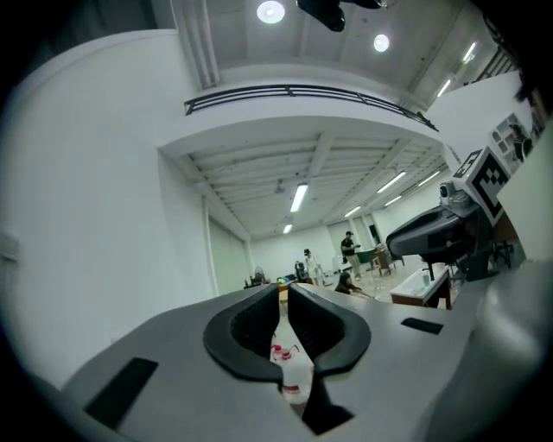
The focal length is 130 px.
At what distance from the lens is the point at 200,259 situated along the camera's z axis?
1545mm

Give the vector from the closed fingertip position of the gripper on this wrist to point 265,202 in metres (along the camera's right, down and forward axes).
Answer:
(-0.359, -0.509, 3.115)

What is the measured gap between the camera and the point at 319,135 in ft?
5.343

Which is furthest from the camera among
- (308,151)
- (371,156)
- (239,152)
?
(371,156)

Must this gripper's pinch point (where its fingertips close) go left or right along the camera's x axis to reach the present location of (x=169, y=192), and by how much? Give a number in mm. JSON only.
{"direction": "left", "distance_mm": 1173}

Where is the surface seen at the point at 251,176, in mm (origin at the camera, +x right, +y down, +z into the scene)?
(-490, -777, 2199)

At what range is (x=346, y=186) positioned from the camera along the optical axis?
132.75 inches

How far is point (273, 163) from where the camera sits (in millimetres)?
2012

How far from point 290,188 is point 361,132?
178.5 centimetres

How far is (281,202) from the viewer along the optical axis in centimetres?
340.8

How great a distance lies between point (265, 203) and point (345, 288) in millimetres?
2563

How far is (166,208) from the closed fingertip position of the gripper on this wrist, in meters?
1.473

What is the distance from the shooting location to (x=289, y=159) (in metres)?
1.999

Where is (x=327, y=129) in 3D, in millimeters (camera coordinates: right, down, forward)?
(573, -1085, 1323)

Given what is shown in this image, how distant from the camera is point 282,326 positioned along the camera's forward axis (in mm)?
2339

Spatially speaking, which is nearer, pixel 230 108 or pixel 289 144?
pixel 230 108

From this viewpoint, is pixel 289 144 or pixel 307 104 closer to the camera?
pixel 307 104

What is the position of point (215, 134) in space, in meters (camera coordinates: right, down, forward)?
(-0.623, -0.842, 1.058)

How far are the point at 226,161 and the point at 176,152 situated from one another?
740 millimetres

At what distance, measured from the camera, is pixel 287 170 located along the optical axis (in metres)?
2.258

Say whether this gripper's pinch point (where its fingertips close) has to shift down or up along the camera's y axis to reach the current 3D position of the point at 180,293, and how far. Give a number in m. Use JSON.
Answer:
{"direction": "down", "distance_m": 0.626}

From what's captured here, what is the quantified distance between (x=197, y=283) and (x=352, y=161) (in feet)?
10.811

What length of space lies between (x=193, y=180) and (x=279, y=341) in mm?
2946

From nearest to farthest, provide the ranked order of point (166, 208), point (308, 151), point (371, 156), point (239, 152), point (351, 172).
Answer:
point (166, 208)
point (239, 152)
point (308, 151)
point (371, 156)
point (351, 172)

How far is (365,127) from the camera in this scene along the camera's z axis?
128.7 cm

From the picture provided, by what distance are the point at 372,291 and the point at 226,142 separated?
12.916ft

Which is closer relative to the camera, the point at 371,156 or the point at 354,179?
the point at 371,156
